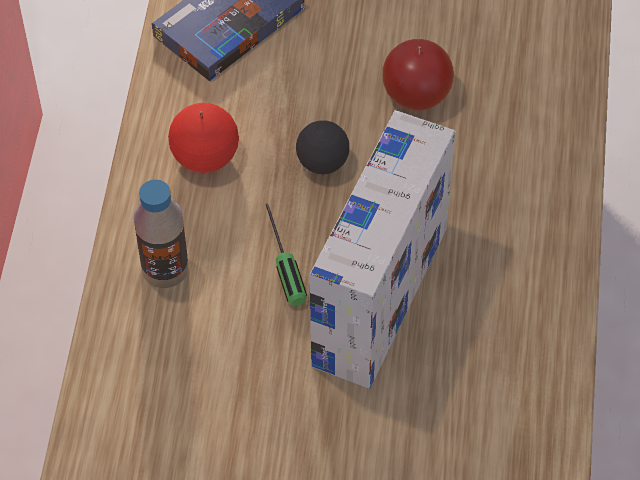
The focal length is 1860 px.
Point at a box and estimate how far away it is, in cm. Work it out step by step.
Location: (380, 249)
Endpoints: (321, 370), (438, 125)
Size in pixels = √((438 − 321)² + (370 − 125)²) = 272 px
Physical size ≈ 26.6 cm
Distance = focal length × physical size ÷ size in pixels = 1860 × 26.6 ÷ 272 = 181.9 cm
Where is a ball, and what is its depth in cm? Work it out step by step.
Location: (322, 147)
Endpoints: (296, 147), (349, 147)
Size in pixels = 349 − 296 = 53 px
Physical size ≈ 5.5 cm
Distance = focal length × physical size ÷ size in pixels = 1860 × 5.5 ÷ 53 = 193.0 cm
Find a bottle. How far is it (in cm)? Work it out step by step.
Location: (160, 236)
Endpoints: (136, 237), (184, 230)
Size in pixels = √((184 − 136)² + (237 − 230)²) = 49 px
Physical size ≈ 4.8 cm
Distance = focal length × physical size ÷ size in pixels = 1860 × 4.8 ÷ 49 = 182.2 cm
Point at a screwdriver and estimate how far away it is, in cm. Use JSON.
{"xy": [289, 272], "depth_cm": 187.9}
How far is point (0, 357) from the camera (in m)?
2.821
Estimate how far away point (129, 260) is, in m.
1.912
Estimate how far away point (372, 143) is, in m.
1.994
